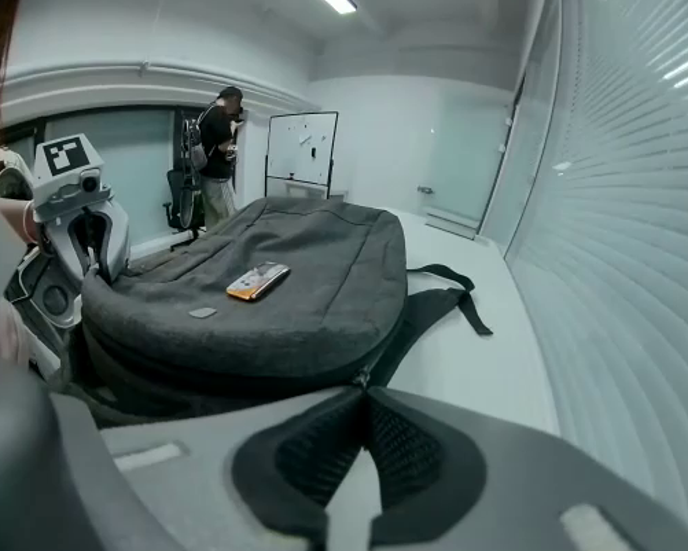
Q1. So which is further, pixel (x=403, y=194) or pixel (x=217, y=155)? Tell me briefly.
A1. Pixel (x=403, y=194), I'd say.

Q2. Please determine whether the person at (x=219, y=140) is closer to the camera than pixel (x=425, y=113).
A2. Yes

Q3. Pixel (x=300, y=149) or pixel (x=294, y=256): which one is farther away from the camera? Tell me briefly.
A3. Pixel (x=300, y=149) sits farther back.

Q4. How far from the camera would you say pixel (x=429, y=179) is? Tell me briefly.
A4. Estimated at 2.5 metres.

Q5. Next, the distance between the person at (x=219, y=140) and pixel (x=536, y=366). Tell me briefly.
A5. Close to 2.2 metres.

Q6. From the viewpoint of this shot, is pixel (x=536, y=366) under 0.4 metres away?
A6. Yes

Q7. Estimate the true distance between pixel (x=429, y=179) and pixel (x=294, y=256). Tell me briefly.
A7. About 2.8 metres apart.

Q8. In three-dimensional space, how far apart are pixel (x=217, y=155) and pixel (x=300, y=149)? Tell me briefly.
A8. Estimated: 1.4 metres.

